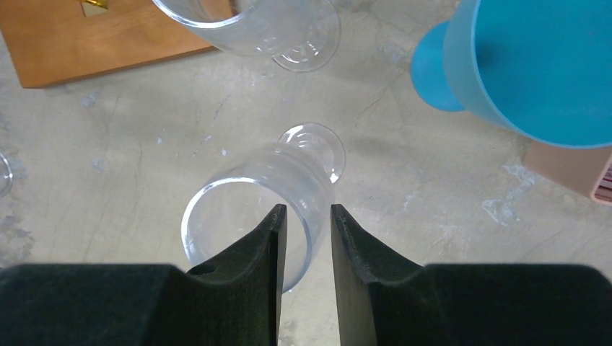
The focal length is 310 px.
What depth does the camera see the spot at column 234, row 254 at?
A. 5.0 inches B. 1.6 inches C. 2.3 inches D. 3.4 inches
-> D.
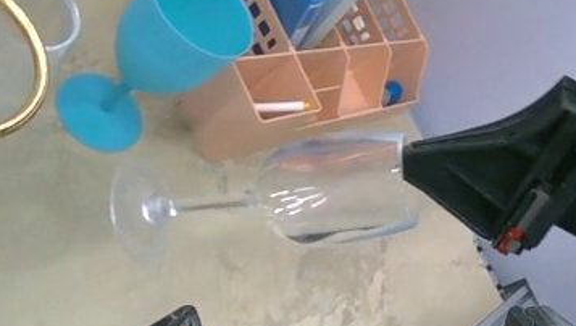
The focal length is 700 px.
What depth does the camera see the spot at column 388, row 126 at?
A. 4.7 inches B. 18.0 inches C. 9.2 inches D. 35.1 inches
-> D.
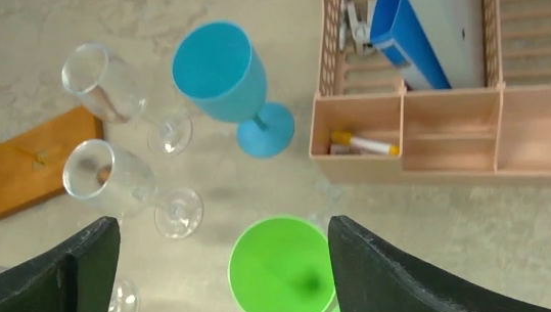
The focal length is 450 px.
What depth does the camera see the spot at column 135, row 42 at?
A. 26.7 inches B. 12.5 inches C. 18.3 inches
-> A.
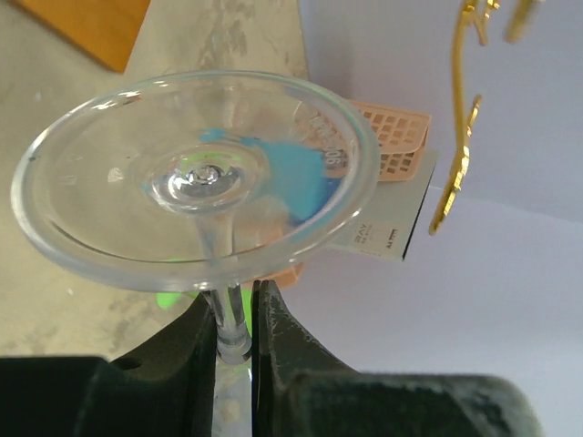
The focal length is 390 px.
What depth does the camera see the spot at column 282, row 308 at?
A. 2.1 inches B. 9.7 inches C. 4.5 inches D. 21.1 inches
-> C.
